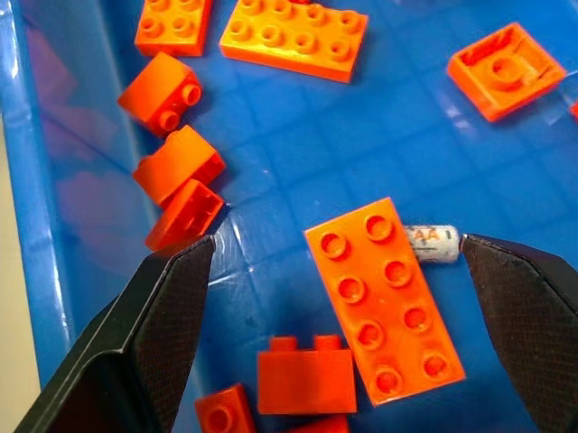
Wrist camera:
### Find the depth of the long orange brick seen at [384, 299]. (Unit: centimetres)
11.6

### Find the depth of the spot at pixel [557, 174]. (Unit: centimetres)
13.9

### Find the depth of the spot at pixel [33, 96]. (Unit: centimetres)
10.4

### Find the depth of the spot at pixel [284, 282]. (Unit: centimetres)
13.6

